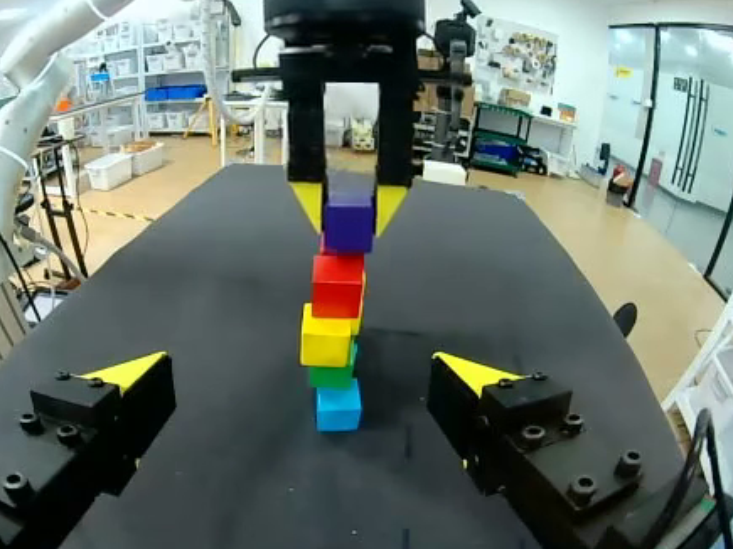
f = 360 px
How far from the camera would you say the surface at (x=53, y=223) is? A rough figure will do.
120 cm.
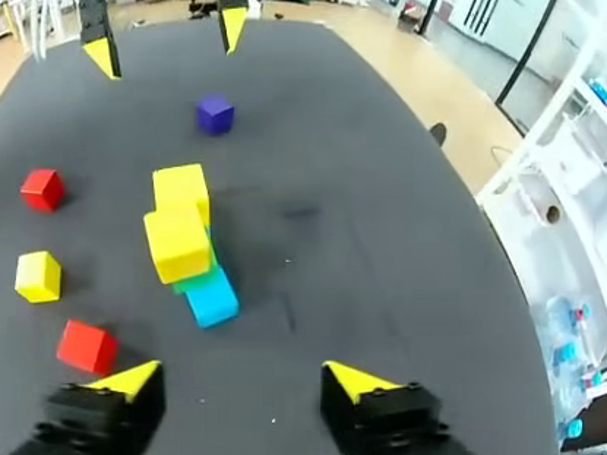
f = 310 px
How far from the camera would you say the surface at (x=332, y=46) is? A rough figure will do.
54 cm.
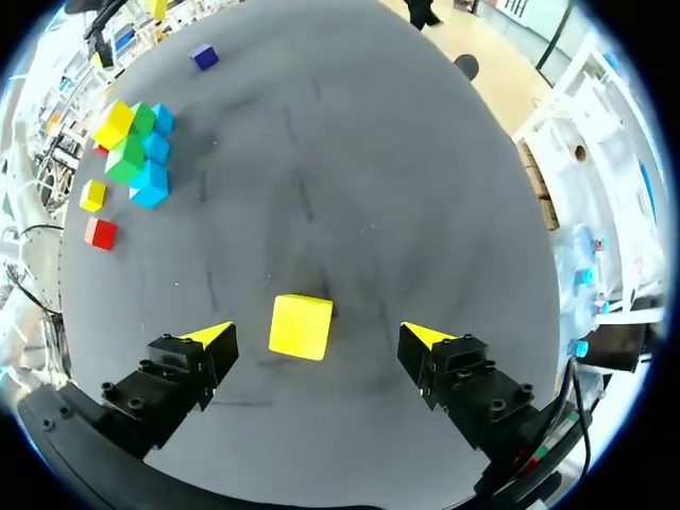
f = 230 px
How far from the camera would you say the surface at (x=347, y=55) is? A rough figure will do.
18 cm.
